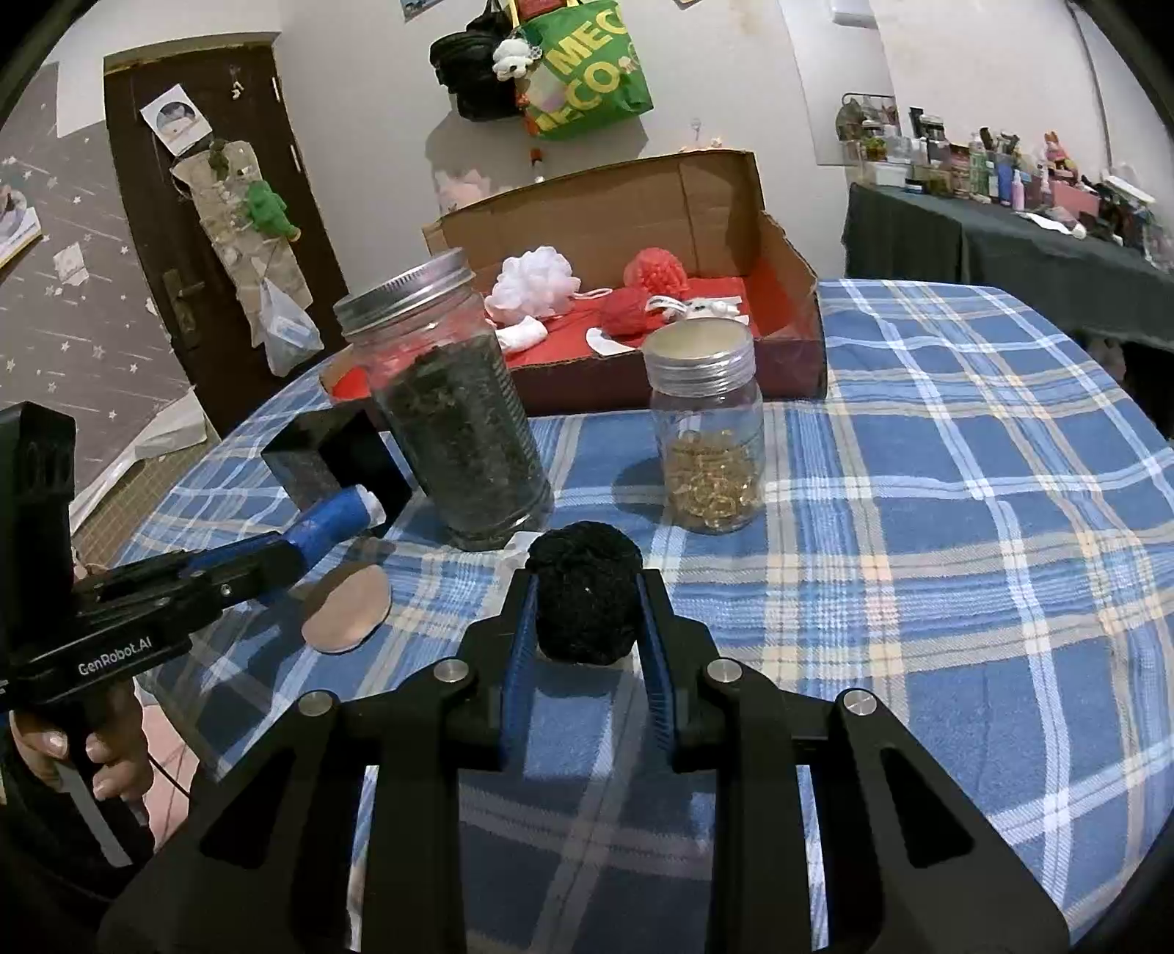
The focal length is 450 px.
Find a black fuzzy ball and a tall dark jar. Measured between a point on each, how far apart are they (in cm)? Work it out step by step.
Black fuzzy ball: pixel (585, 591), depth ≈ 11.1 cm
Tall dark jar: pixel (459, 412), depth ≈ 16.6 cm
Offset across the image ≈ 7.0 cm
Depth offset = 16.6 - 11.1 = 5.5 cm
Total distance = √(offset across the image² + depth offset²) = √(7.0² + 5.5²) = 8.9 cm
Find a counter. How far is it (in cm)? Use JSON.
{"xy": [954, 514], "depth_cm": 14.3}
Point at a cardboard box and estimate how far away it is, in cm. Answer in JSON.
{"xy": [800, 323], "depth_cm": 20.5}
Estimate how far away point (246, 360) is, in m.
1.150
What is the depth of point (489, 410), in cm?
17.3
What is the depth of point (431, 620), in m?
0.179
